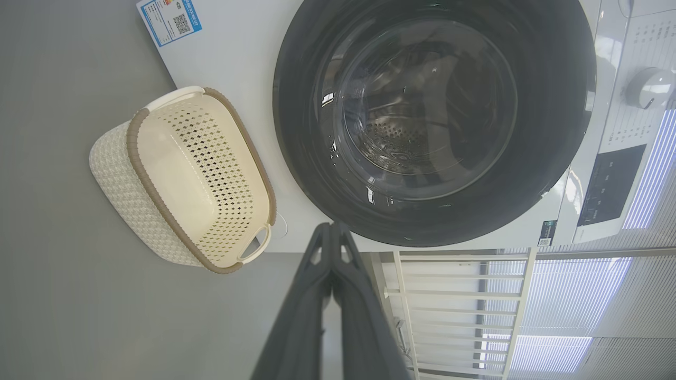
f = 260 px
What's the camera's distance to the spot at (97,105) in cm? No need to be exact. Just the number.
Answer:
38
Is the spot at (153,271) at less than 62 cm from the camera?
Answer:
Yes.
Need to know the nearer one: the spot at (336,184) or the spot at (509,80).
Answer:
spot at (509,80)
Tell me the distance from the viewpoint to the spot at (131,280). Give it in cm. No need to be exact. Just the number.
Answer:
40
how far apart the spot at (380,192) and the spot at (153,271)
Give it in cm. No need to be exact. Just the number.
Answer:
42
